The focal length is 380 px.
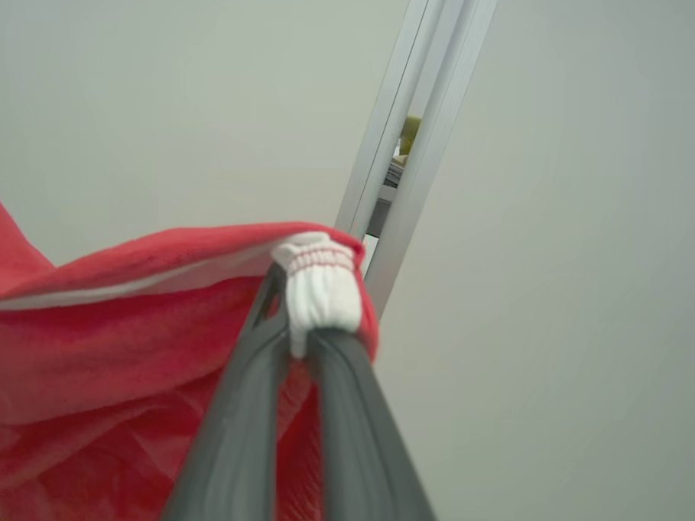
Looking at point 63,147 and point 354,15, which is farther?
point 63,147

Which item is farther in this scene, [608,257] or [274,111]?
[274,111]

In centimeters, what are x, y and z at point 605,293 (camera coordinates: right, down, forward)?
(24.8, 3.2, 38.7)

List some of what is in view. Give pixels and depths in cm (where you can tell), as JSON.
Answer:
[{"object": "garment", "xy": [44, 347]}, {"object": "metal post", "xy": [425, 134], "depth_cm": 40.1}]

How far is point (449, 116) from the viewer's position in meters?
0.39

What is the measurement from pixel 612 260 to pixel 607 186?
75mm

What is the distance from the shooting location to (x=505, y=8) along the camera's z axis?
0.38 meters

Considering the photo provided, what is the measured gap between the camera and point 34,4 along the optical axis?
444 millimetres

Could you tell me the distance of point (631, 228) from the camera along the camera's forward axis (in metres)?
0.38

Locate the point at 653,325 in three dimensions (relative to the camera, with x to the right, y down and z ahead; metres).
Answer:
(0.287, 0.061, 0.379)

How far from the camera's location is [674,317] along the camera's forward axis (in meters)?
0.38

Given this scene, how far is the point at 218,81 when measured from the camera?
429mm

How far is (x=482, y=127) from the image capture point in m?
0.40

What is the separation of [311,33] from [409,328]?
0.35m

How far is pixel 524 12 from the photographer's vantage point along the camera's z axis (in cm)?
38.6

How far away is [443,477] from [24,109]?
0.71m

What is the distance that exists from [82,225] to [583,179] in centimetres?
58.9
